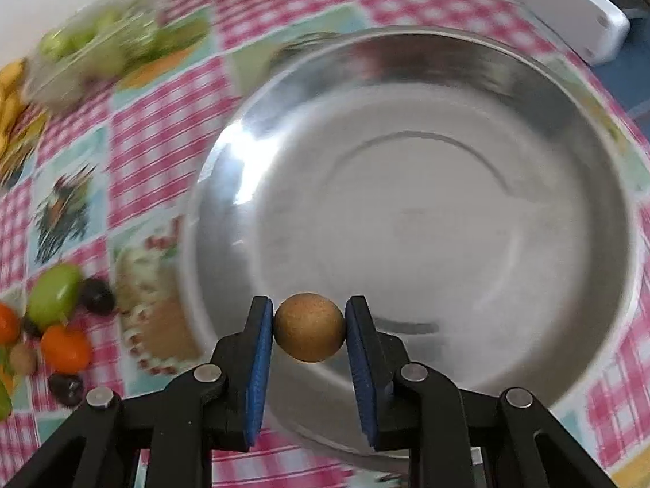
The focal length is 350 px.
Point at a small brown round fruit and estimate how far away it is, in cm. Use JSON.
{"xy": [308, 320], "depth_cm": 11.2}
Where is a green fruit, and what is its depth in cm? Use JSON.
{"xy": [55, 292], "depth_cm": 19.6}
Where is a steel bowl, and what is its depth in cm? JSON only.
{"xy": [426, 172], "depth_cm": 19.0}
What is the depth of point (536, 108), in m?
0.167
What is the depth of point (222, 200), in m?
0.194
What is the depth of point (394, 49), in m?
0.200
